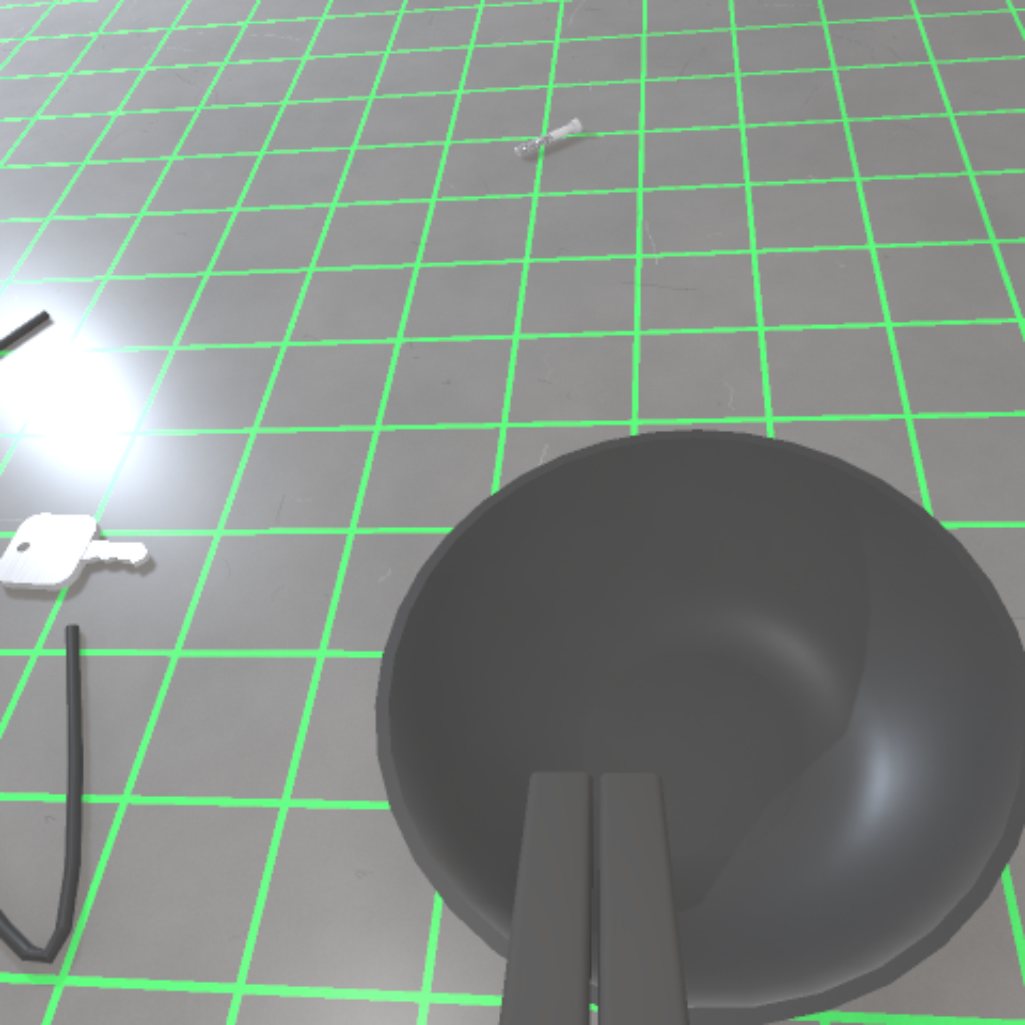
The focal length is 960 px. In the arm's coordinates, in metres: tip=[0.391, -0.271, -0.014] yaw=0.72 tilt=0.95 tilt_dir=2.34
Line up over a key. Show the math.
Key: pixel (60, 552)
Spot straight below the gripper: (622, 953)
Error right in the picture ≈ -0.177 m
Error up in the picture ≈ 0.122 m
Picture right, in the arm's axes = (cos(yaw), sin(yaw)) = (cos(0.72), sin(0.72)) = (0.752, 0.659)
Picture up, in the arm's axes = (-sin(yaw), cos(yaw)) = (-0.659, 0.752)
Move = error right · picture right + error up · picture up = -0.177 · (0.752, 0.659) + 0.122 · (-0.659, 0.752) = (-0.214, -0.025) m
Goal = tip + move = (0.391, -0.271) + (-0.214, -0.025) = (0.177, -0.296) m
Length of the move = √((-0.214)² + (-0.025)²) = 0.215 m
Already lined up (within 0.02 m)? 0.215 ≥ 0.02, so no
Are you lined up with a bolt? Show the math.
Bolt: pixel (549, 137)
Spot straight below the gripper: (622, 953)
Error right in the picture ≈ -0.029 m
Error up in the picture ≈ 0.339 m
Picture right, in the arm's axes = (cos(yaw), sin(yaw)) = (cos(0.72), sin(0.72)) = (0.752, 0.659)
Picture up, in the arm's axes = (-sin(yaw), cos(yaw)) = (-0.659, 0.752)
Move = error right · picture right + error up · picture up = -0.029 · (0.752, 0.659) + 0.339 · (-0.659, 0.752) = (-0.245, 0.236) m
Goal = tip + move = (0.391, -0.271) + (-0.245, 0.236) = (0.146, -0.035) m
Length of the move = √((-0.245)² + 0.236²) = 0.340 m
Lined up (within 0.02 m)? 0.340 ≥ 0.02, so no
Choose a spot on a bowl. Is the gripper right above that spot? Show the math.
Bowl: pixel (733, 684)
Spot straight below the gripper: (622, 953)
Error right in the picture ≈ 0.029 m
Error up in the picture ≈ 0.070 m
Picture right, in the arm's axes = (cos(yaw), sin(yaw)) = (cos(0.72), sin(0.72)) = (0.752, 0.659)
Picture up, in the arm's axes = (-sin(yaw), cos(yaw)) = (-0.659, 0.752)
Move = error right · picture right + error up · picture up = 0.029 · (0.752, 0.659) + 0.070 · (-0.659, 0.752) = (-0.024, 0.072) m
Goal = tip + move = (0.391, -0.271) + (-0.024, 0.072) = (0.367, -0.199) m
Length of the move = √((-0.024)² + 0.072²) = 0.076 m
Lined up (within 0.02 m)? 0.076 ≥ 0.02, so no
